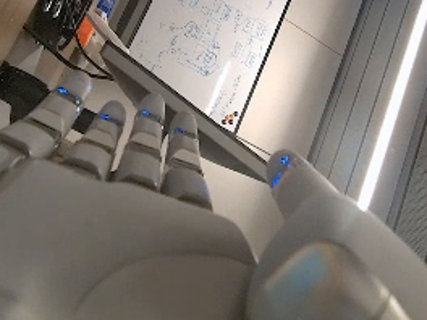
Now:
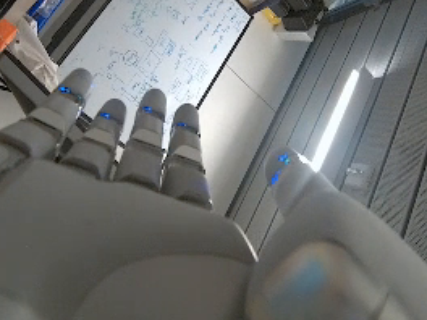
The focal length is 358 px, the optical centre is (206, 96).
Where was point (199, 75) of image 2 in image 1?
[259, 33]
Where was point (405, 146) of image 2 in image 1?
out of view
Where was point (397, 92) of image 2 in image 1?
out of view
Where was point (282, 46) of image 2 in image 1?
out of view
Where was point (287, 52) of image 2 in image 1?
out of view
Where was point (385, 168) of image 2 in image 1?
out of view
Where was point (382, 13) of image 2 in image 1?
out of view
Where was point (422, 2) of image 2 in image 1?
out of view
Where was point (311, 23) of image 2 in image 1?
out of view
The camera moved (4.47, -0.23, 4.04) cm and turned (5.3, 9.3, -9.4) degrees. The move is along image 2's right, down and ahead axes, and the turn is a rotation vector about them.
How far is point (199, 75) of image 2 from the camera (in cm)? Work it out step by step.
Same point in image 1: (259, 33)
Lens distortion: small, but non-square pixels can throw off triangulation
Estimated depth ≈ 217.5 cm
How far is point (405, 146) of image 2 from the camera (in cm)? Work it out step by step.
Same point in image 1: out of view, so can't triangulate
Estimated depth ≈ 166.1 cm
